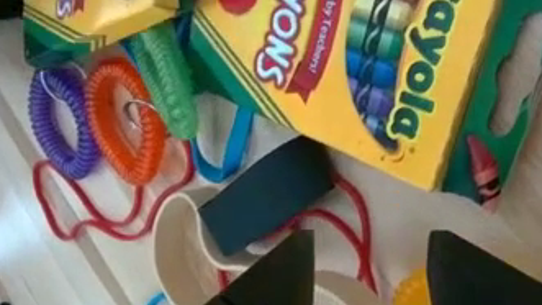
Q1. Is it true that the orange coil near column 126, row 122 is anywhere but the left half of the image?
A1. no

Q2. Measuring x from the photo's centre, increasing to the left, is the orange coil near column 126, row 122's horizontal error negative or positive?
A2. positive

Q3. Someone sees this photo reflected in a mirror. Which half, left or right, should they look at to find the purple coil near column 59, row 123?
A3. right

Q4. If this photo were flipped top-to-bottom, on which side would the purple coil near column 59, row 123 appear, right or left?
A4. left

